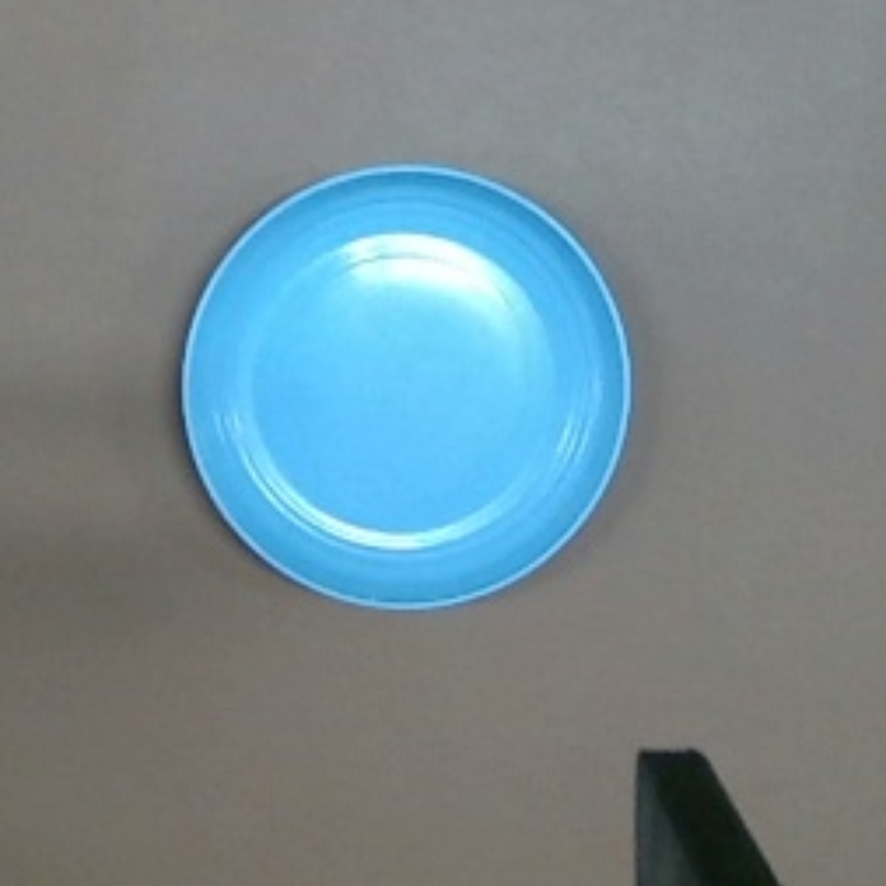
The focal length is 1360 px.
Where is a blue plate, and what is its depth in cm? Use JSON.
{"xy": [404, 369], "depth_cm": 61.8}
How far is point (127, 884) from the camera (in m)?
0.633
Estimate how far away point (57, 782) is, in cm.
63.1
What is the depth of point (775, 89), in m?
0.618
